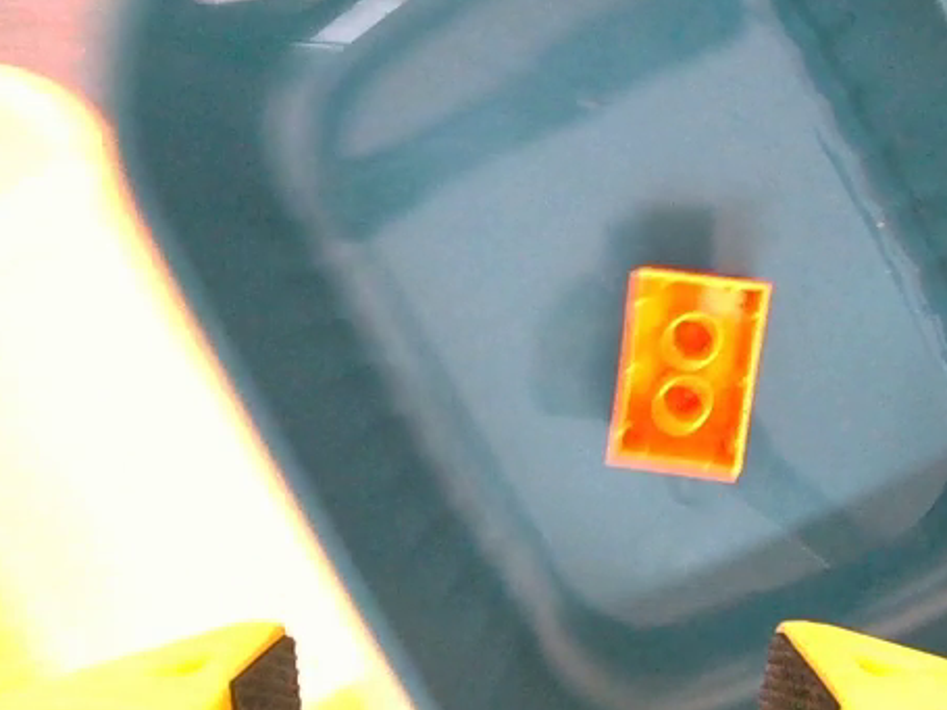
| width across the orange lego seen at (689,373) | 33 mm |
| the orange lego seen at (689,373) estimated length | 50 mm |
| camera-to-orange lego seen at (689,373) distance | 201 mm |
